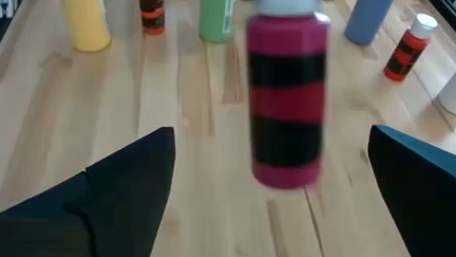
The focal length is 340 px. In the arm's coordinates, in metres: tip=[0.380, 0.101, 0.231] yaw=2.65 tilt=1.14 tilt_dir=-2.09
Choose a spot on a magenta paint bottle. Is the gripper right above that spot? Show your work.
Magenta paint bottle: at (288, 98)
Where the gripper would land: below the picture
Gap right in the picture ≈ 0.006 m
Gap up in the picture ≈ 0.026 m
Picture right, in the arm's axes = (cos(yaw), sin(yaw)) = (cos(2.65), sin(2.65)) = (-0.882, 0.472)
Picture up, in the arm's axes = (-sin(yaw), cos(yaw)) = (-0.472, -0.882)
Move = gap right × picture right + gap up × picture up = 0.006 × (-0.882, 0.472) + 0.026 × (-0.472, -0.882) = (-0.018, -0.020) m
Goal = tip + move = (0.380, 0.101) + (-0.018, -0.020) = (0.362, 0.081) m
Distance to move = √((-0.018)² + (-0.020)²) = 0.027 m
Lined up (within 0.02 m)? 0.027 ≥ 0.02, so no
